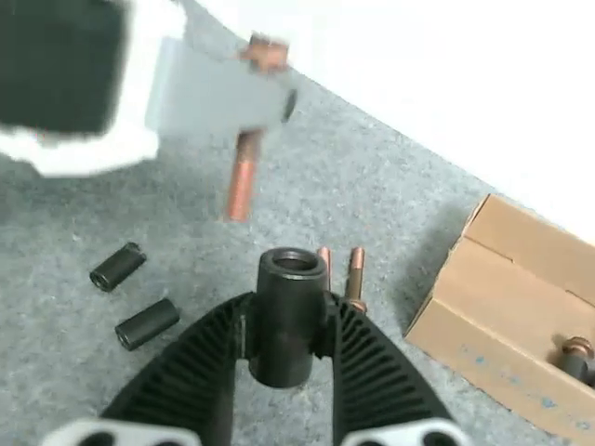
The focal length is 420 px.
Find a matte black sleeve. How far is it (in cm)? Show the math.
Position in the image: (285, 280)
Edge pixels: (283, 388), (293, 248)
Apparent span = sqrt((293 - 283)^2 + (388 - 248)^2) = 140 px
Physical span ≈ 4.0 cm
Distance = focal length * physical span / apparent span = 420 * 4.0 / 140 = 12.0 cm
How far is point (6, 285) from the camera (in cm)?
26.6
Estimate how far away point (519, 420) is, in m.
0.272
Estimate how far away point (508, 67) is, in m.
0.420
